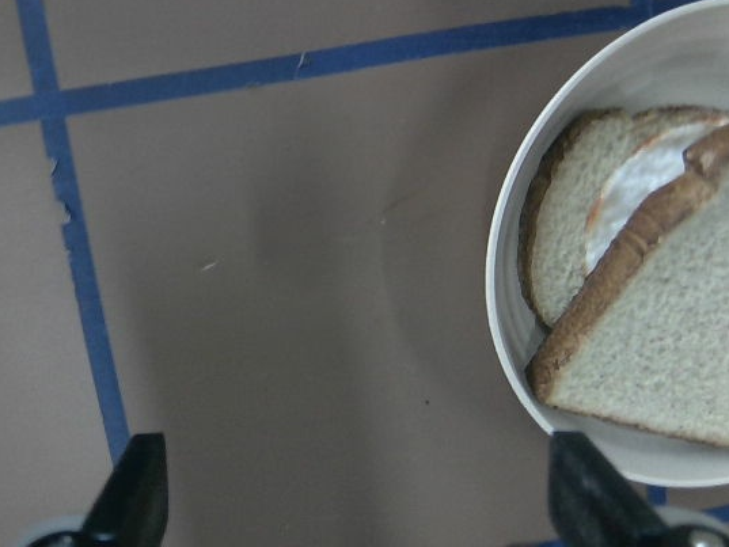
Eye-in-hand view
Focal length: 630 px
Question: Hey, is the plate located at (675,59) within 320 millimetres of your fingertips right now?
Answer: yes

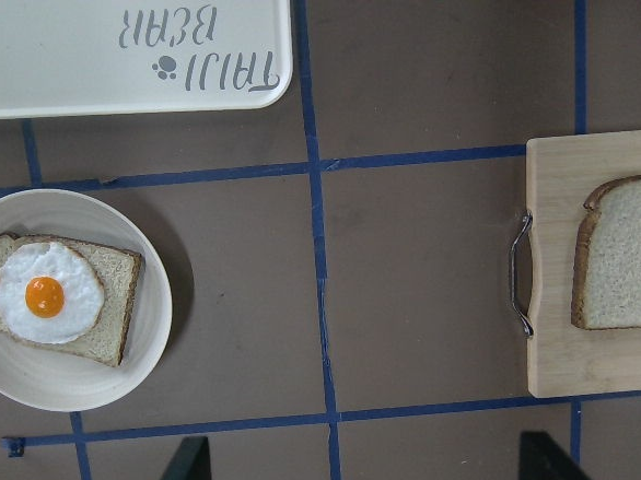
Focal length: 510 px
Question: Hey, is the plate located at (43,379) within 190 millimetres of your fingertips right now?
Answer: no

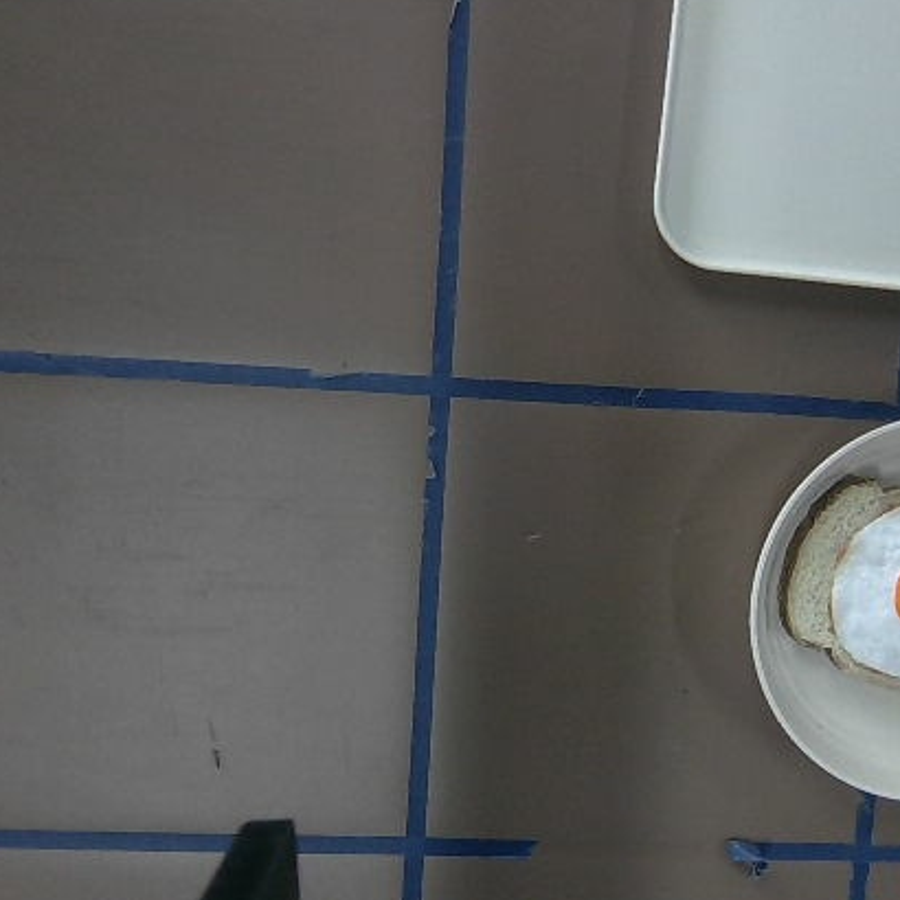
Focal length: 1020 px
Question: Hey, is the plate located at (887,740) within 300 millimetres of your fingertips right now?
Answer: no

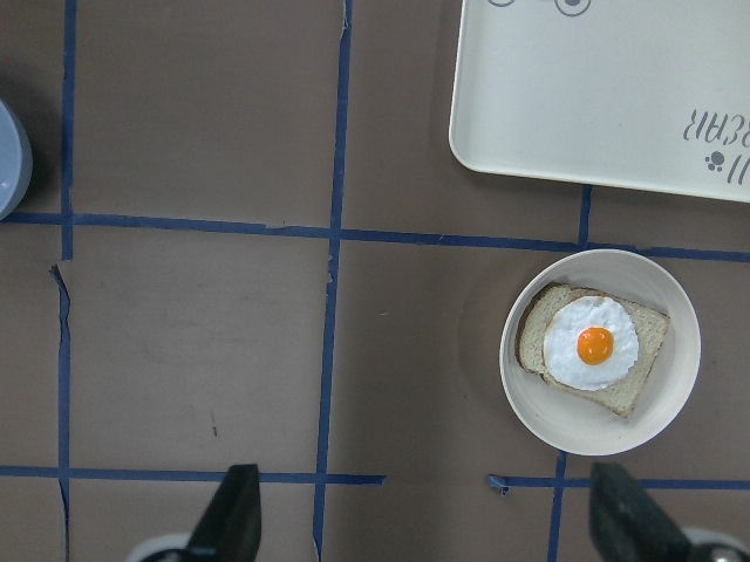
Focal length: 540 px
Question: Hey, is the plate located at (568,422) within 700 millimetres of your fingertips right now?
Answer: yes

